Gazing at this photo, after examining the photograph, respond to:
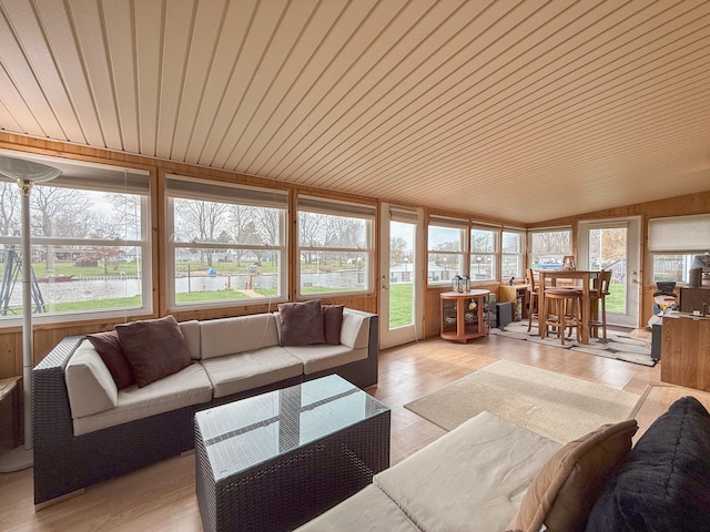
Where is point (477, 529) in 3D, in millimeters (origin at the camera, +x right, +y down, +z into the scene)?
(373, 802, 927)

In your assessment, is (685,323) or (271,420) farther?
(685,323)

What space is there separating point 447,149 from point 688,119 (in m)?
1.93

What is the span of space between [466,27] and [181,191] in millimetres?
2630

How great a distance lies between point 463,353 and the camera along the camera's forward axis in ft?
13.8

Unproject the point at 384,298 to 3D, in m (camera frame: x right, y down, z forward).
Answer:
(0.43, 0.47, 4.42)

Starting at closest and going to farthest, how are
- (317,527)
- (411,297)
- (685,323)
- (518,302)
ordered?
(317,527), (685,323), (411,297), (518,302)

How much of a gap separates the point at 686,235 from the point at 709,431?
21.0ft

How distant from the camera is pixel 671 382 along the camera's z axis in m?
2.94

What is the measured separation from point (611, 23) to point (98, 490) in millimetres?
3611

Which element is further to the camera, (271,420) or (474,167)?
(474,167)

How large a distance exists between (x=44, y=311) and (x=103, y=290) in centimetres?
38

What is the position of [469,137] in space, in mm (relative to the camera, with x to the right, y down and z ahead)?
(979, -1093, 2600)

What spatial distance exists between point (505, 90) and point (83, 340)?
331cm

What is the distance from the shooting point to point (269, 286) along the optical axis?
3447 mm

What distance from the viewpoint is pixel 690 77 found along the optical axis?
1.91 m

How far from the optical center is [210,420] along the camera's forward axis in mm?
1652

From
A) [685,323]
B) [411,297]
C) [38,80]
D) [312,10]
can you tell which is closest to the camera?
[312,10]

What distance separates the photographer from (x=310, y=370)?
2.57 metres

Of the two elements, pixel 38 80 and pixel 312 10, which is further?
pixel 38 80

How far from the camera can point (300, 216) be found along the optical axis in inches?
144

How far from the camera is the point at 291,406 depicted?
1839 mm

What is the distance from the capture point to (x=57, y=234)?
7.90ft
